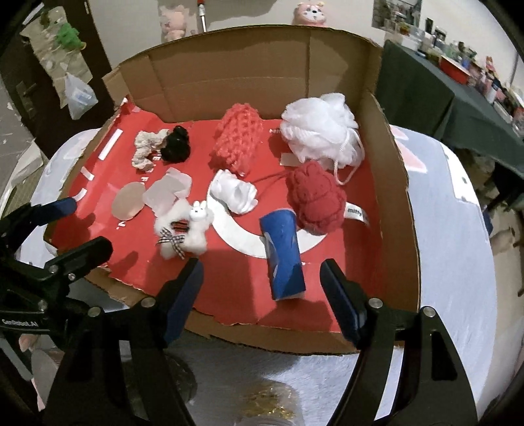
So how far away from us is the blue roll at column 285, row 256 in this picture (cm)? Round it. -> 15 cm
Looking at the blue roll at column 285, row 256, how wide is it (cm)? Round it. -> 3 cm
